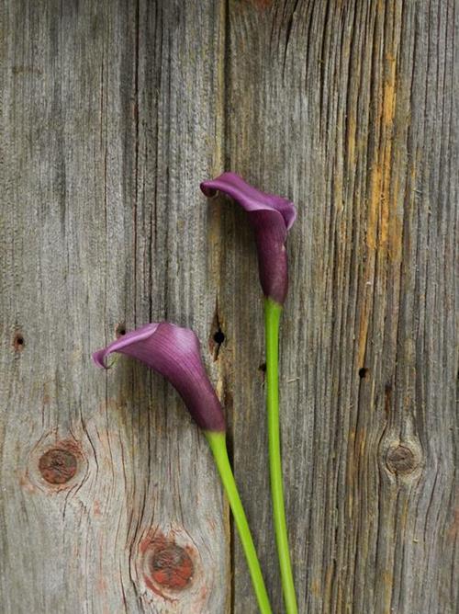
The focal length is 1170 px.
The range from the camera to the knot in wood at [171, 566] is 30.6 in.
In camera coordinates, the spot at pixel [29, 59] has a depth of 29.7 in.
Measured in 3D, the distance from the knot in wood at [171, 566] to the calla lily flower at [200, 404] is 4.8 in.
Measured from the camera, the calla lily flower at [200, 404] is 28.7 in away.
Looking through the camera, the spot at pixel [83, 14] is about 29.4 in away.
The distance from the camera to the green stem at [275, 450] is 29.1 in.
The spot at pixel [99, 32] has a depth from the camera of 29.4 in.
